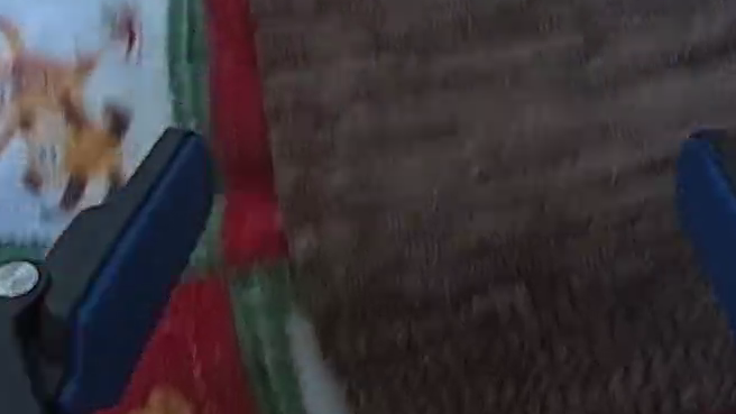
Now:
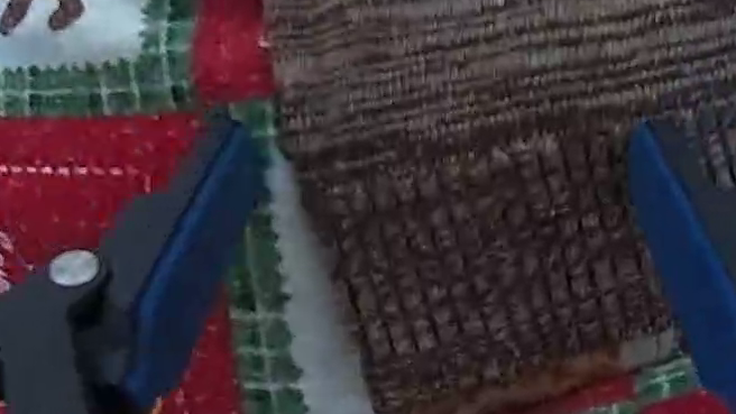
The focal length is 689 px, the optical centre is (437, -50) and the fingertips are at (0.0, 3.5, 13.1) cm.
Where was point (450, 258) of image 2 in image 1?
[439, 388]
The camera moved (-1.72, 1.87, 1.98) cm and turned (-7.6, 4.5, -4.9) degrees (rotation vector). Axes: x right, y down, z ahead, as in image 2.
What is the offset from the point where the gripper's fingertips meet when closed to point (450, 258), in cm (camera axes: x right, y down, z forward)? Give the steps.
Same point in image 1: (439, 388)
Lens distortion: noticeable, but triangulation still works here
Without the rotation = (439, 388) rotated by (7.6, -4.5, 4.9) degrees = (355, 267)
Parallax in x = 355 − 450 = -95 px
Pixels from centre = 355 − 437 = -82 px
Depth = (focal length × move right − pixels from centre × move ahead) / parallax = (689 × (-1.72) − (-82) × 1.98) / (-95) = (-1185.08 − (-162.36)) / (-95) = -1022.72 / (-95) = 10.8 cm
Right of the camera ≈ 0.2 cm
Down from the camera ≈ 5.2 cm
Offset = (right, down, depth) − fingertips = (0.2, 5.2, 10.8) − (0.0, 3.5, 13.1) = (0.2, 1.7, -2.3) cm
Would closing now pinch that exact spot? maybe
